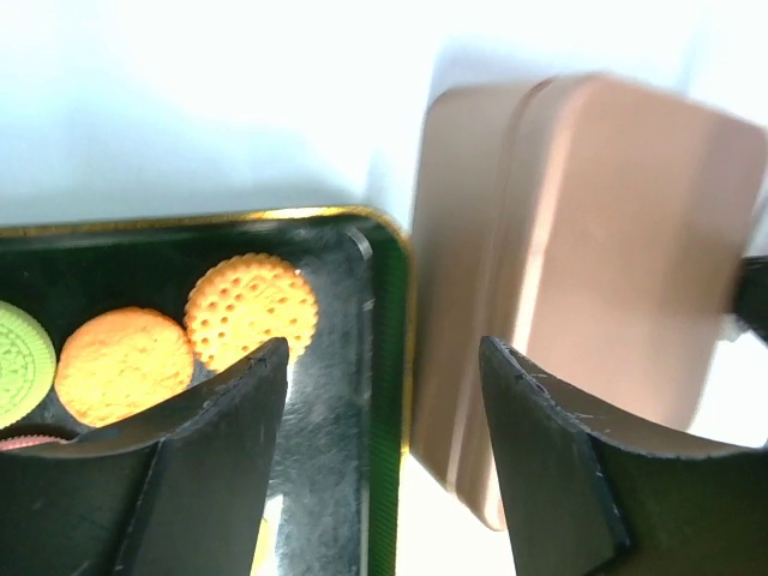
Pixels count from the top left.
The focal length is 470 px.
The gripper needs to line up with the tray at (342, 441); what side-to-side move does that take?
Close to 2.0 centimeters left.

